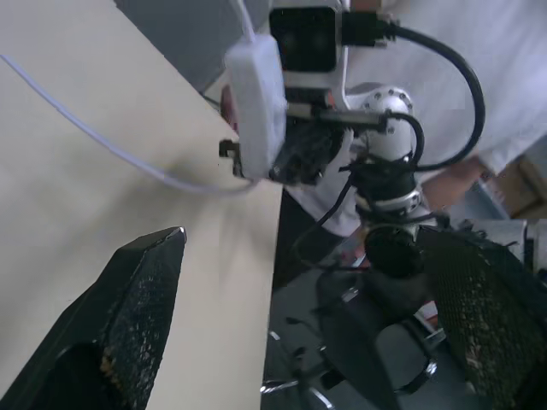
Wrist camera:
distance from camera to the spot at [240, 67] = 4.9 inches
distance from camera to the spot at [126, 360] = 2.4 inches
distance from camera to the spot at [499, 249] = 2.9 inches
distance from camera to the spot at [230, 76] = 5.0 inches
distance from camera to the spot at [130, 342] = 2.5 inches
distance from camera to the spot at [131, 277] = 2.6 inches
